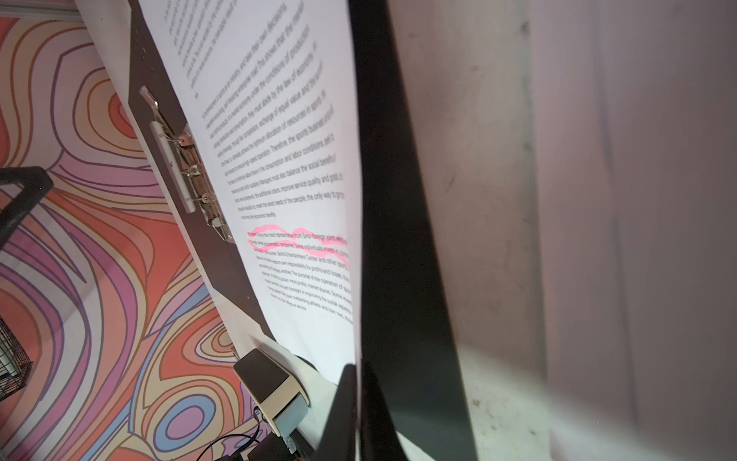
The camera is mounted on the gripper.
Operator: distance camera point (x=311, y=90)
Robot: 3.2 in
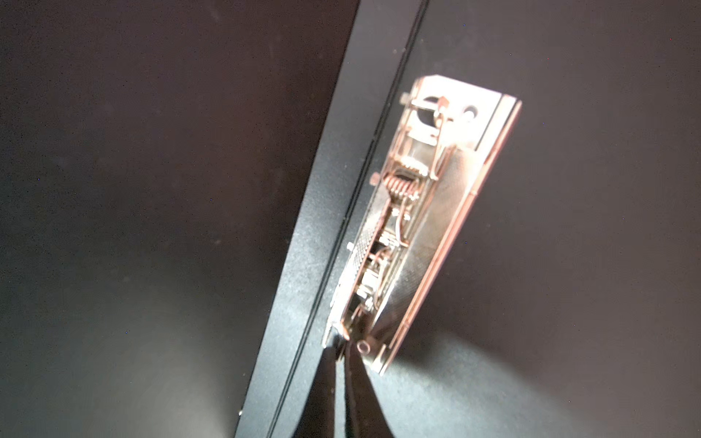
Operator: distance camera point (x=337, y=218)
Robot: 3.6 in
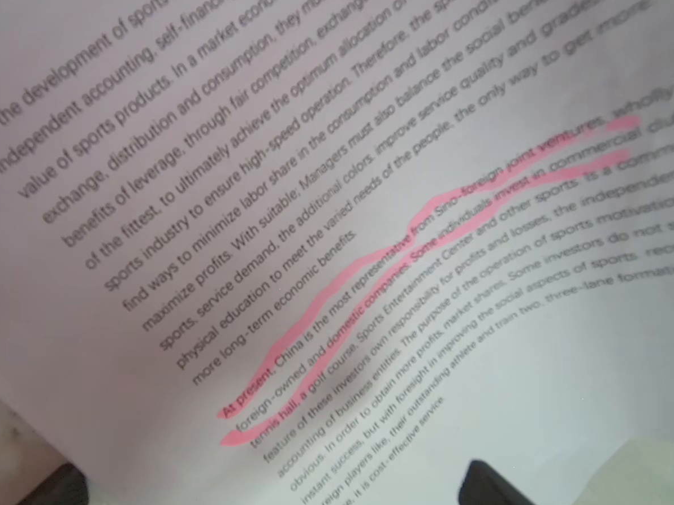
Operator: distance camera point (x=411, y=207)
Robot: 4.6 in
